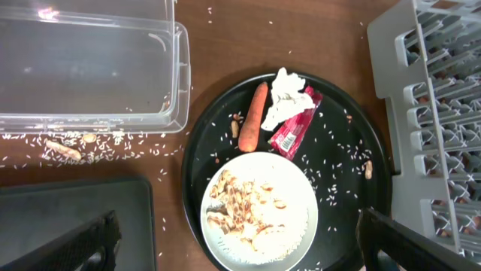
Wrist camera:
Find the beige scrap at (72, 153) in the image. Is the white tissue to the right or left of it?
right
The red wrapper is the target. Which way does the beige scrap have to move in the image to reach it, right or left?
right
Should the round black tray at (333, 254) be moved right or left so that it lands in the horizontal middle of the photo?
left
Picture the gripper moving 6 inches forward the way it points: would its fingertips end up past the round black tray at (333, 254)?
Nope
